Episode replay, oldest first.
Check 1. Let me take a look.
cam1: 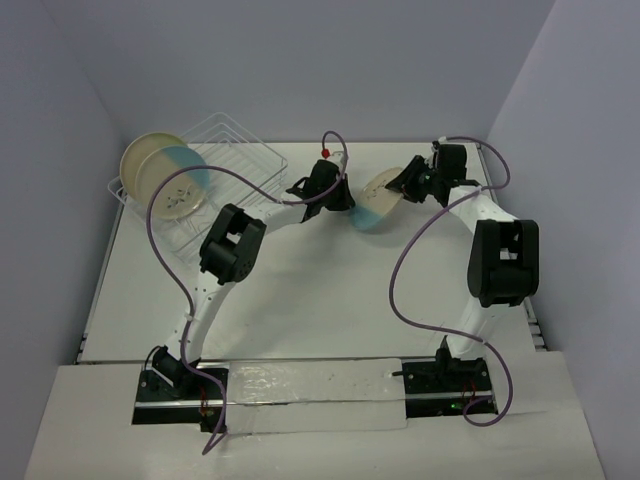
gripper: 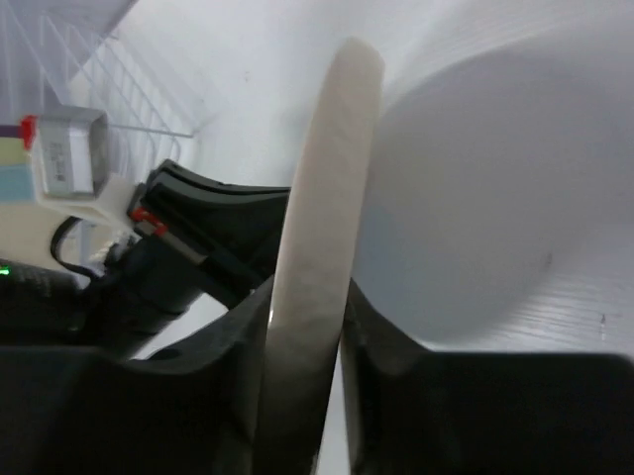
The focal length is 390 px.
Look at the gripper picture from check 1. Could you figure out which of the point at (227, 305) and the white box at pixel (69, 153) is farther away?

the point at (227, 305)

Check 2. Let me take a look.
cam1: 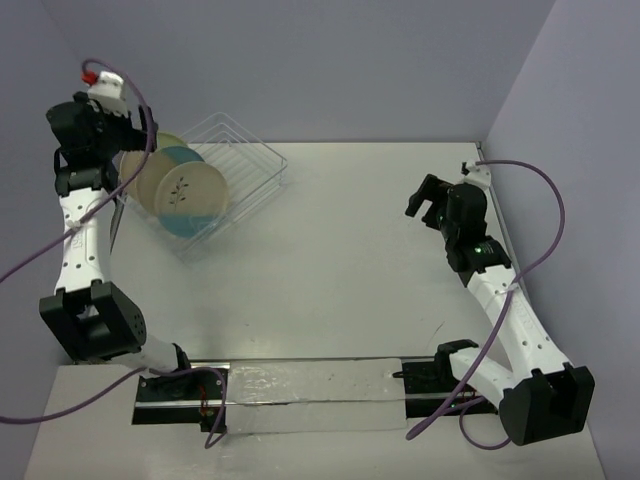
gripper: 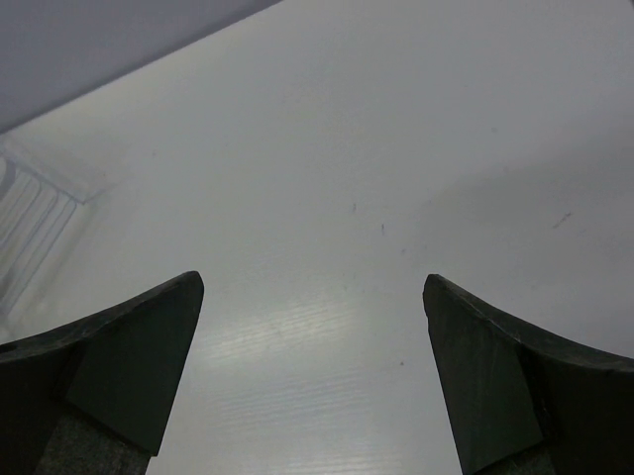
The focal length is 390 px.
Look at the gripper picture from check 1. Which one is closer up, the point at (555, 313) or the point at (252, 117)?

the point at (555, 313)

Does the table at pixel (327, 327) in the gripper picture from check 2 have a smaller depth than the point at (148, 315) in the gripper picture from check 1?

no

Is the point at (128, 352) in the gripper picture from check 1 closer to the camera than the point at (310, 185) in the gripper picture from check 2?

yes

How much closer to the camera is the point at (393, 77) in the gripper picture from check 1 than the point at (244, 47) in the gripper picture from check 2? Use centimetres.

24.9 cm

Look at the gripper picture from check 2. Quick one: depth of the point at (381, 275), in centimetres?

35.5 cm

